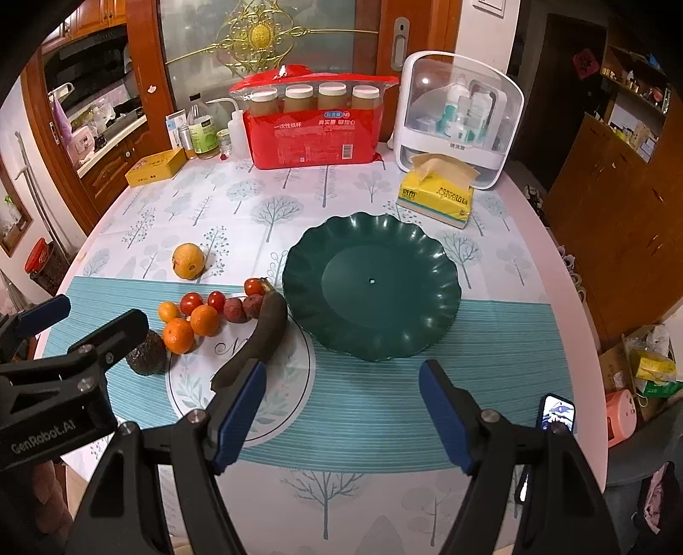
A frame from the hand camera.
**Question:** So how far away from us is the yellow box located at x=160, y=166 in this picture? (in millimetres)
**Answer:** 494 mm.

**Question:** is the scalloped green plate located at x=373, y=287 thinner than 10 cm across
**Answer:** No.

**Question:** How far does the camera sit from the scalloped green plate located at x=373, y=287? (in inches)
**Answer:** 13.5 in.

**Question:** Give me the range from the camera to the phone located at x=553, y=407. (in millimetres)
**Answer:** 239 mm.

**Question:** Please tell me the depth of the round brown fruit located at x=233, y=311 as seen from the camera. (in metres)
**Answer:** 0.296 m.

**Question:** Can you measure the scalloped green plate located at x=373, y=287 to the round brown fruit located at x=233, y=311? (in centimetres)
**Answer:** 18.1 cm.

